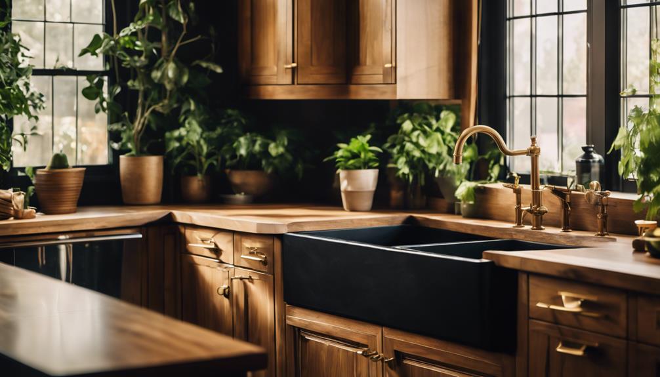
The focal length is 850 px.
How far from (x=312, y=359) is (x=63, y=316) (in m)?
1.83

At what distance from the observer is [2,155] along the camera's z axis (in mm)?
3738

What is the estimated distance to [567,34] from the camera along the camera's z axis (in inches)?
140

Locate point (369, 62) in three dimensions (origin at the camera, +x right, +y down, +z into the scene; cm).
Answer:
(18, -58, 391)

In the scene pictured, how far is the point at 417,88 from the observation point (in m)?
3.84

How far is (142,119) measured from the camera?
4.28 meters

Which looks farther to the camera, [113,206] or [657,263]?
[113,206]

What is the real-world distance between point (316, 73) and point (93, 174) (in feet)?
4.14

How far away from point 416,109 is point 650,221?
147 centimetres

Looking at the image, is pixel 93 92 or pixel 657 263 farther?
pixel 93 92

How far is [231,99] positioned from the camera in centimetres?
465

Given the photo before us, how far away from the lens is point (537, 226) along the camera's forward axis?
3246 mm

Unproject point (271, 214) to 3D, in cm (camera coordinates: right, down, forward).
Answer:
(-26, 12, 383)

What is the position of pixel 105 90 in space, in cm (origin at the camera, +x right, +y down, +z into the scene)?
(-115, -50, 437)

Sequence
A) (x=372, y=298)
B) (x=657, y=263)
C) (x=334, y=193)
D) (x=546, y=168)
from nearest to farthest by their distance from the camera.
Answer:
(x=657, y=263)
(x=372, y=298)
(x=546, y=168)
(x=334, y=193)

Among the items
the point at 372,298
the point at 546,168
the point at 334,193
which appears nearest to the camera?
the point at 372,298

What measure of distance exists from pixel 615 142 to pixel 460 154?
57 centimetres

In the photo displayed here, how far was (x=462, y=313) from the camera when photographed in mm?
2705

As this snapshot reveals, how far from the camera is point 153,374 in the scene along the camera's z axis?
129 cm

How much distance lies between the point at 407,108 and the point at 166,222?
127 centimetres

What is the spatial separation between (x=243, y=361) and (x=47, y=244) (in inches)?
97.4

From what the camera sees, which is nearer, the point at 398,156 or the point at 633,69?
the point at 633,69

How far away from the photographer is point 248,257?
3545mm
